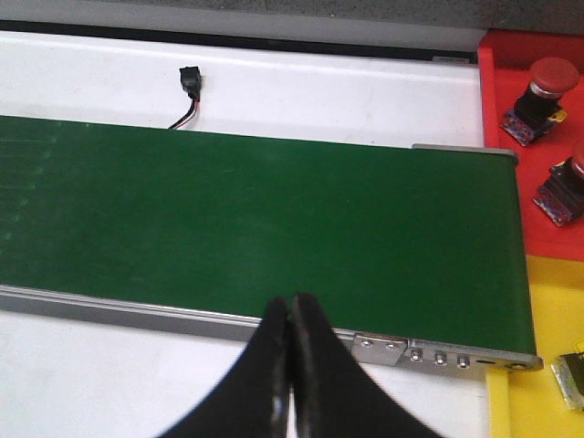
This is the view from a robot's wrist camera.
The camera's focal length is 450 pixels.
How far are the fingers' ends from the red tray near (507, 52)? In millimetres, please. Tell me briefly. Distance is 444 millimetres.
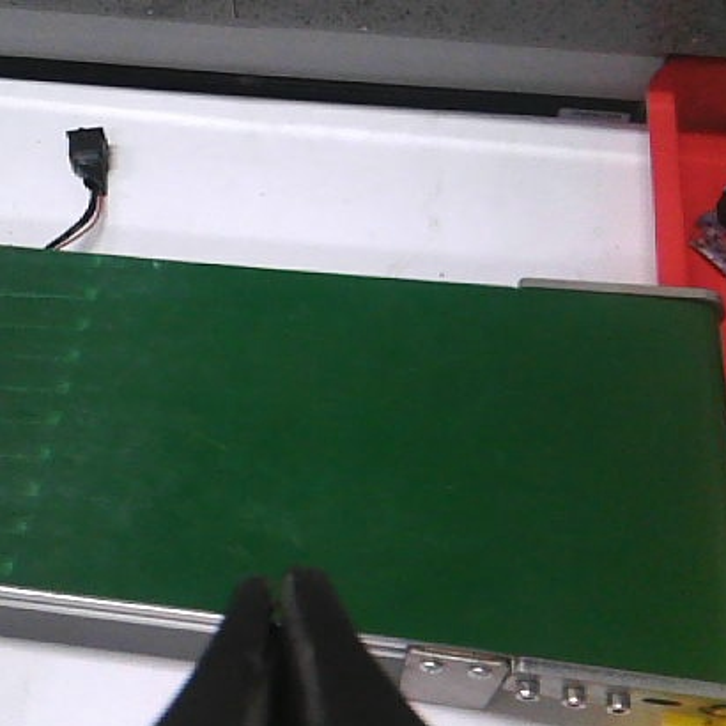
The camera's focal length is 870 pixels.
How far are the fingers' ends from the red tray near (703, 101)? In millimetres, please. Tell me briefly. Distance is 446 millimetres.
